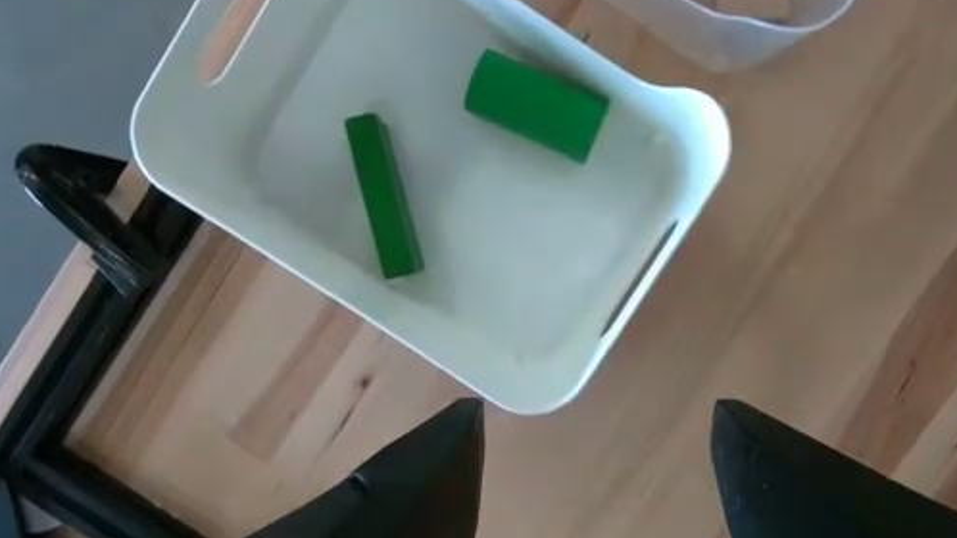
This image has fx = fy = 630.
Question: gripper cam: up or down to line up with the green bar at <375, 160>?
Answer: up

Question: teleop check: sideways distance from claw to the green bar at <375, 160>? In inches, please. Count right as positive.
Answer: -3.6

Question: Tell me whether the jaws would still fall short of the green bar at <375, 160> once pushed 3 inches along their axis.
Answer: Yes

